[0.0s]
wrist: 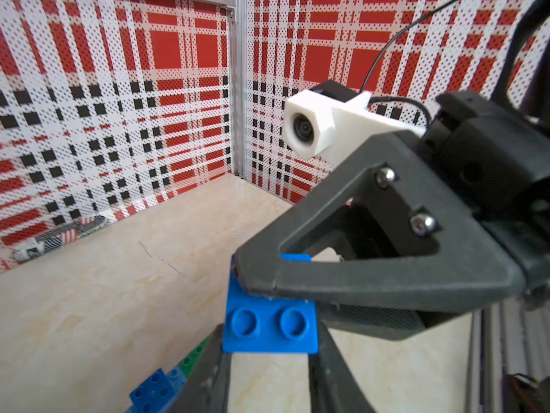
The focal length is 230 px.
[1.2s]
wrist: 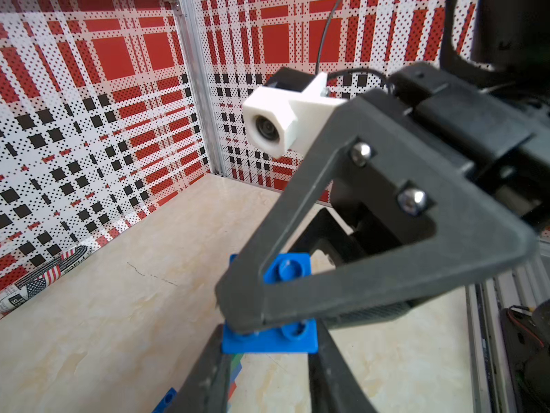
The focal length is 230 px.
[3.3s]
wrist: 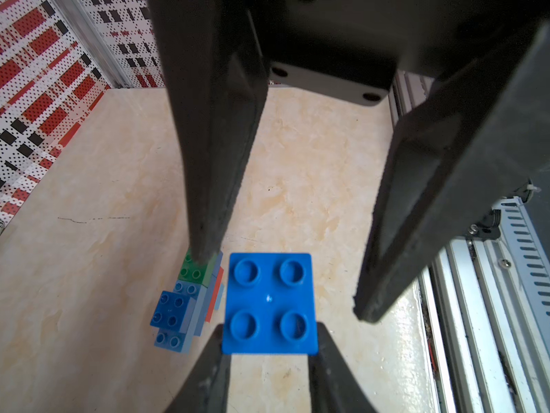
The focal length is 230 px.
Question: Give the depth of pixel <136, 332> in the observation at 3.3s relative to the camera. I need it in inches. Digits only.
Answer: 12.3

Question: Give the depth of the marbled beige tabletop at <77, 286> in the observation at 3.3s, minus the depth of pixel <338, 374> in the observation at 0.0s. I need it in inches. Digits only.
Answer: 11.1

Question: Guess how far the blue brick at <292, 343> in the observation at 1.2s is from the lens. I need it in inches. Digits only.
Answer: 3.1

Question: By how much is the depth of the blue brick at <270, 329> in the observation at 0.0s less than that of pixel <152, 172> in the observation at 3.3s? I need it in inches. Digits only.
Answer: 14.5

